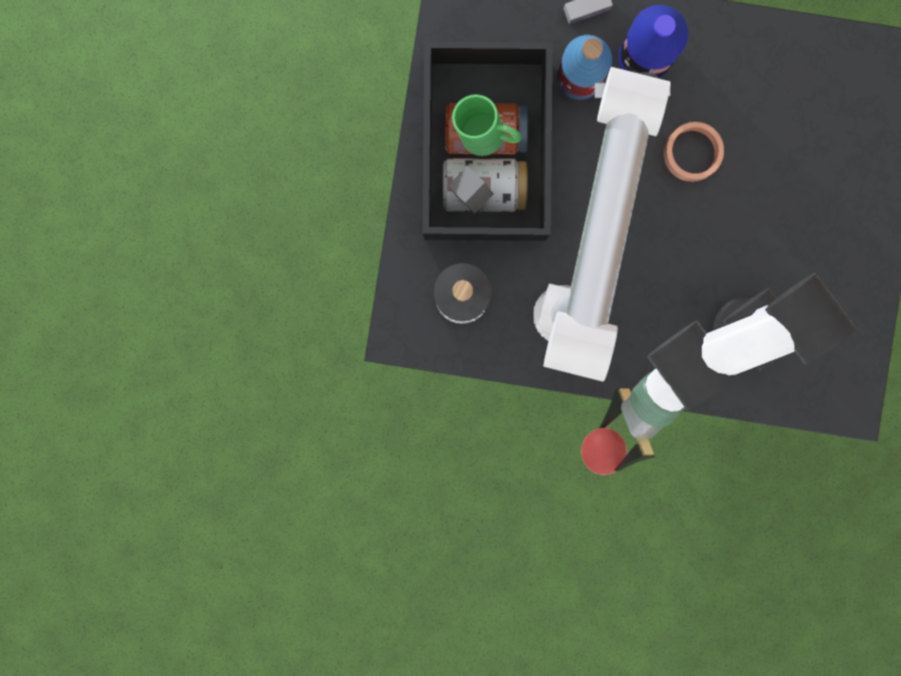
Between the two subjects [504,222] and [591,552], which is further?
[591,552]

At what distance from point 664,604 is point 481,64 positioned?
4.113 ft

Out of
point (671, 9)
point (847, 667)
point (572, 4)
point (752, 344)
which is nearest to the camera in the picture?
point (752, 344)

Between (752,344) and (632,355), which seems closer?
(752,344)

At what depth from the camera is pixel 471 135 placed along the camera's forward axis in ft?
10.276

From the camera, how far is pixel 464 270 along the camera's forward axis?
2.969m

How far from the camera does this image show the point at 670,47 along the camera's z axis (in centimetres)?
296.6

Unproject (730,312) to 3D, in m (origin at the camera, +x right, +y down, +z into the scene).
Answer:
(0.457, -0.042, 3.188)

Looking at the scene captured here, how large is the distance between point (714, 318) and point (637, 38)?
0.512 meters

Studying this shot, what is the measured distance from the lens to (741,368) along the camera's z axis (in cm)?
275.5

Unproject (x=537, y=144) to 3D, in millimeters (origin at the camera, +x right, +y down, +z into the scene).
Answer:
(143, -319, 3223)

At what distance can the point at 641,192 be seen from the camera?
3.225 m

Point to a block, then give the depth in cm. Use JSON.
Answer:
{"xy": [586, 8], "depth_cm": 318.6}

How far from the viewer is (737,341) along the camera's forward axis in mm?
2737

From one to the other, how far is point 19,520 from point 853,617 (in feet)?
5.508

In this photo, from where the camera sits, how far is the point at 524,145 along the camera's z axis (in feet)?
10.361

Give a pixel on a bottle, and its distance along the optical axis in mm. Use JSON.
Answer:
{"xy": [584, 67], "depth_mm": 2998}

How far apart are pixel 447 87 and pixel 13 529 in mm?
1364

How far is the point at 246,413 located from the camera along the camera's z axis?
391.3 centimetres
